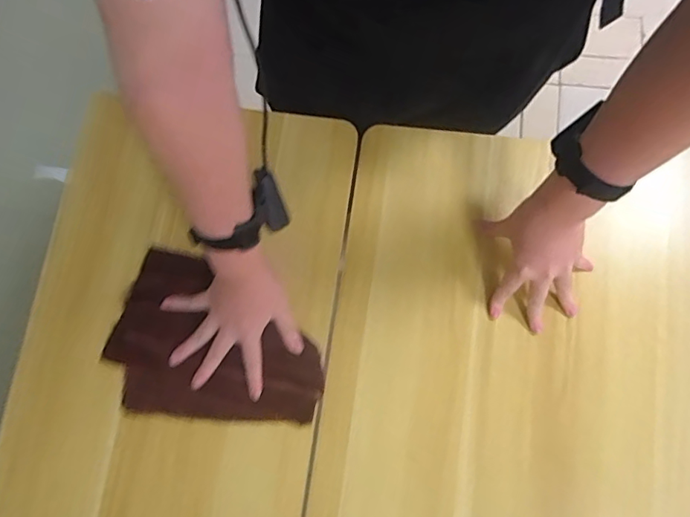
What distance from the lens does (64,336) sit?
650 millimetres

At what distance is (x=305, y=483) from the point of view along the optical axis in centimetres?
61.3

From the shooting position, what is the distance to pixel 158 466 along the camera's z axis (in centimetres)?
61.5

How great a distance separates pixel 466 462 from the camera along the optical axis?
24.31 inches

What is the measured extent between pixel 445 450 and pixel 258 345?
10.55 inches

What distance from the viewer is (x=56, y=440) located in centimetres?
62.6

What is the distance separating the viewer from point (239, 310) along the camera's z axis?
23.39 inches

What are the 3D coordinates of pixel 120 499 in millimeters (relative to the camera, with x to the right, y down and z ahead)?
(-292, 313, 609)

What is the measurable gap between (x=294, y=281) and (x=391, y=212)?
0.552 ft

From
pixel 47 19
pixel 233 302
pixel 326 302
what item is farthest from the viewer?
pixel 47 19

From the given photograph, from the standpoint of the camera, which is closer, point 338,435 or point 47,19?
point 338,435

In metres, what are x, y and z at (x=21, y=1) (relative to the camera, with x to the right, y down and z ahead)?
(-0.726, -0.579, 1.028)

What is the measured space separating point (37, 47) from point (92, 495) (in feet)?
3.502

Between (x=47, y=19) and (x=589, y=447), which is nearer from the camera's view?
(x=589, y=447)

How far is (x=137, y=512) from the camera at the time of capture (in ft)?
1.988

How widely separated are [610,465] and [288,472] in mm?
395

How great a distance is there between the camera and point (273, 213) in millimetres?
555

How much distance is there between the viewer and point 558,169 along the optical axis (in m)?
0.532

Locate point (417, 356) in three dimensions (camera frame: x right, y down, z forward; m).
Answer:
(0.094, 0.130, 0.652)

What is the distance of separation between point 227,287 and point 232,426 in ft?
0.625

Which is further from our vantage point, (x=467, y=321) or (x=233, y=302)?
(x=467, y=321)

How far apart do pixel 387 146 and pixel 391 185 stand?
62mm

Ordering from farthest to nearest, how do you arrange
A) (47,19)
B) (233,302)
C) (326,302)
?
1. (47,19)
2. (326,302)
3. (233,302)
